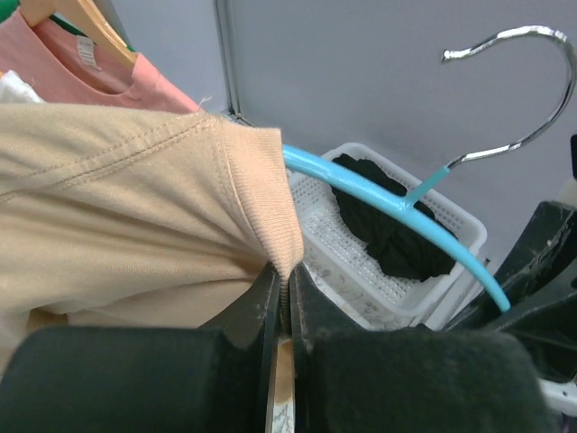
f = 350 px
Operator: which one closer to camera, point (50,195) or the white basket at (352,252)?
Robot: Point (50,195)
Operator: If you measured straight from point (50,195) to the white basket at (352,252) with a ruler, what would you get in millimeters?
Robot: About 647 mm
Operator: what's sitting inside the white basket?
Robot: a dark piece of cloth
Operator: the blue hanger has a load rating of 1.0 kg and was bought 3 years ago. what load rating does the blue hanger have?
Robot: 1.0 kg
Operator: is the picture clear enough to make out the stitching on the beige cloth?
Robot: yes, the stitching on the beige cloth is visible.
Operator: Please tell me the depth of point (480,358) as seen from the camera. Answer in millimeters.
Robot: About 33 mm
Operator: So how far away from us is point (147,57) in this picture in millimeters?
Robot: About 766 mm
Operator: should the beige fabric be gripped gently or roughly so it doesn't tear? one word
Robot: gently
